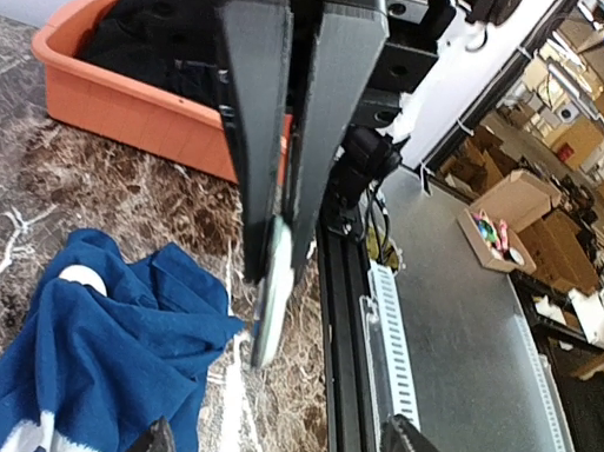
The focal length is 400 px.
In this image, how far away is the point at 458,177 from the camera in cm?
327.1

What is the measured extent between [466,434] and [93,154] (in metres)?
0.572

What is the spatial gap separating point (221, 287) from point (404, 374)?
0.245 m

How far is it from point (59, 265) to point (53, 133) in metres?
0.210

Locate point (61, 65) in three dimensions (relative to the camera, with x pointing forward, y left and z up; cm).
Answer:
(33.7, 24.1, 16.5)

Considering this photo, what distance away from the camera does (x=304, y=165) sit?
0.104 metres

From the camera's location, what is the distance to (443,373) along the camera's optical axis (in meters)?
0.489

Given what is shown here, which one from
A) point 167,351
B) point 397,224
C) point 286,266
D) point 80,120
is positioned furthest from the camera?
point 397,224

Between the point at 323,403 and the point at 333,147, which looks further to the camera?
the point at 323,403

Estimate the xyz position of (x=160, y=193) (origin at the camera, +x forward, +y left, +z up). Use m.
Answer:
(0.442, 0.161, 0.037)

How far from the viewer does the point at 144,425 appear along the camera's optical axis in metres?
0.243

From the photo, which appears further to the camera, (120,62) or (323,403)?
(120,62)

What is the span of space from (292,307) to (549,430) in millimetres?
506

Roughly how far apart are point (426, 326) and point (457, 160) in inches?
117.99

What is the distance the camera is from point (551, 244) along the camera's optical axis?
1969 mm

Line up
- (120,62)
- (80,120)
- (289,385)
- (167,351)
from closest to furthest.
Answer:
(167,351) < (289,385) < (80,120) < (120,62)

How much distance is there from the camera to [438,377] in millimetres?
481

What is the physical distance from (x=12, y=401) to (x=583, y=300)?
44.59 inches

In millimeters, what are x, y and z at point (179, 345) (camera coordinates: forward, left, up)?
(278, 89, -88)

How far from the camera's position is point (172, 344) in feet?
0.894

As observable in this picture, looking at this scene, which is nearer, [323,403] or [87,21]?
[323,403]

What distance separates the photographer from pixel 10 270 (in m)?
0.285

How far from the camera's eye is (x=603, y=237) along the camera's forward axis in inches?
140.52
